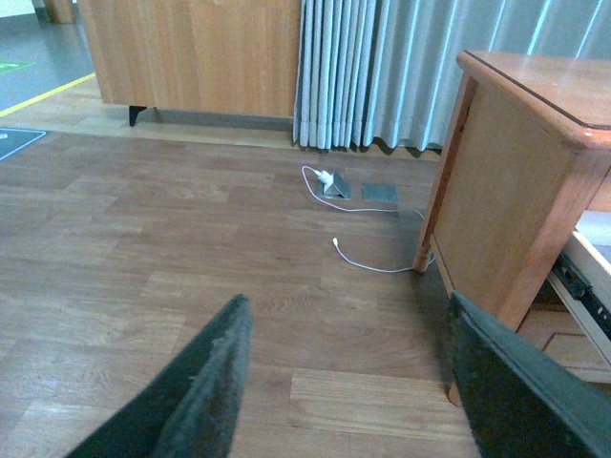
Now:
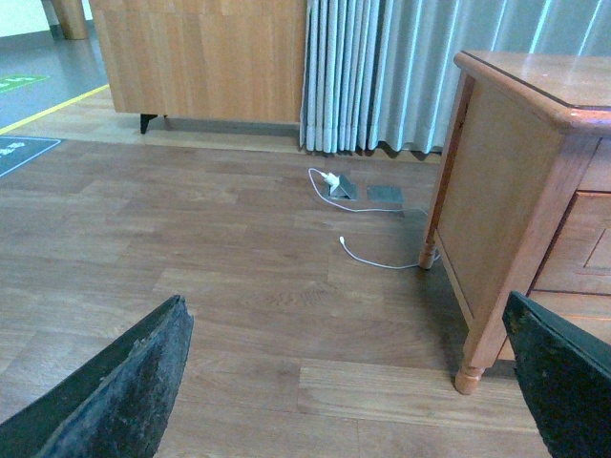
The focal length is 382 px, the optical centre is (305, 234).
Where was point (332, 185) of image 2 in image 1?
[326, 183]
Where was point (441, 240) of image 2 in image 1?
[437, 245]
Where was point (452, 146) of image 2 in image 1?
[452, 150]
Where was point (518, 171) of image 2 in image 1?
[522, 185]
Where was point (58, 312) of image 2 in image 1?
[41, 318]
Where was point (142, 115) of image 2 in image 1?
[131, 107]
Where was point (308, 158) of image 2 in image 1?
[302, 154]
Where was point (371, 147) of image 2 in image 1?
[366, 143]
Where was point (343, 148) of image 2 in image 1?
[337, 144]
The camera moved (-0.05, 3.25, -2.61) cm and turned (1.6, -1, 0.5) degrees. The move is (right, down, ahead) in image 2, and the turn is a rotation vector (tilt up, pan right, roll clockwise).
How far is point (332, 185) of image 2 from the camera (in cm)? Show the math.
Same point in image 1: (326, 183)
Lens distortion: small
With the camera's turn undone = (326, 183) rotated by (-1.6, 1, -0.5) degrees = (332, 194)
Disparity in y = 194 - 185 = 9 px, too small to triangulate
Depth: about 134.1 cm
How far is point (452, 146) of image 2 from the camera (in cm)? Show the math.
Same point in image 1: (452, 150)
Lens distortion: small
With the camera's turn undone = (452, 150) rotated by (-1.6, 1, -0.5) degrees = (458, 159)
Disparity in y = 159 - 146 = 13 px
Pixels from centre = 159 - 234 = -75 px
Depth = (focal length * move down - pixels from centre * move ahead) / disparity = (382 * 3.25 - (-75) * (-2.61)) / 13 = (1241.5 - 195.75) / 13 = 1045.75 / 13 = 80.4 cm
